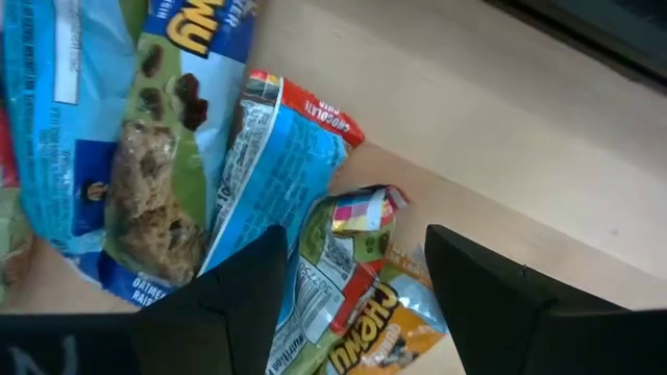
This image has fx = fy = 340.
**Question:** From the camera's viewpoint, is pixel <41, 329> closer in than pixel <379, 264>? True or false?
**Answer:** True.

**Question:** How far into the scene is pixel <129, 186>, counting from the camera? (in mm) Digits only.
**Answer:** 96

**Question:** Tell me the distance from the viewpoint to pixel <419, 354>. (in mm) Digits only.
**Answer:** 106

**Question:** For this image, determine the depth of pixel <450, 121>. (in mm) Digits only.
**Answer:** 108

